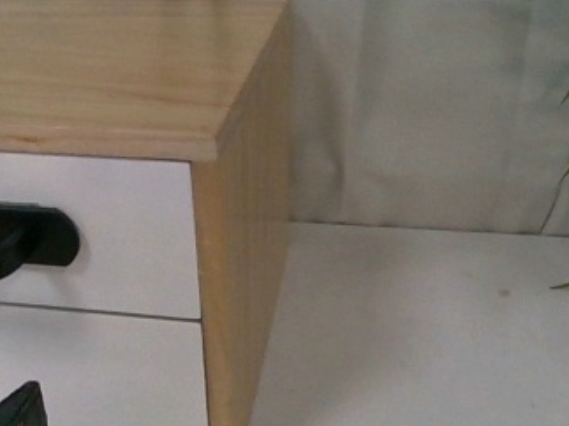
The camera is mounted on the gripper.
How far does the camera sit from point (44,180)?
roughly 29.4 cm

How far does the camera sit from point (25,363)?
roughly 34.9 cm

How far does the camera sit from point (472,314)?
roughly 52.9 cm

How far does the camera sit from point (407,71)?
roughly 56.1 cm

